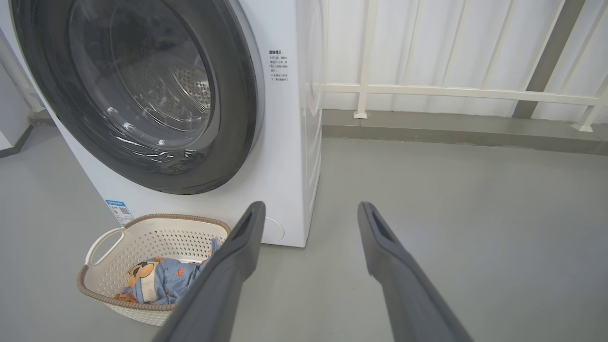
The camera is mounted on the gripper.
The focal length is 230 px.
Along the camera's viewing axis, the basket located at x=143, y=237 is 0.58 m out.
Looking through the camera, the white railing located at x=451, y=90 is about 1.09 m away.
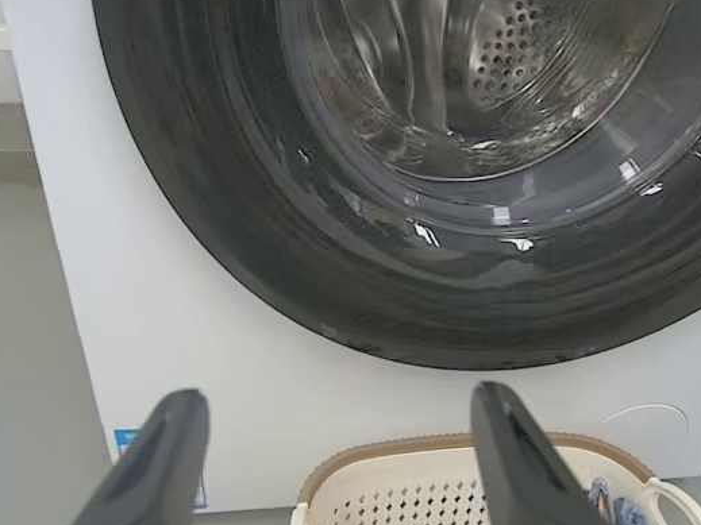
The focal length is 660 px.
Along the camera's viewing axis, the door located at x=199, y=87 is 0.37 m out.
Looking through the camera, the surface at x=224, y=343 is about 0.48 m away.
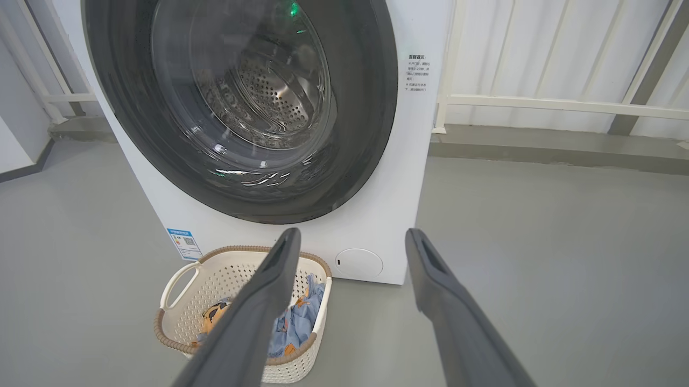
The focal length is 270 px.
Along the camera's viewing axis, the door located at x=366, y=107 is 0.35 m out.
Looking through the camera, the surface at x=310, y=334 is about 0.39 m away.
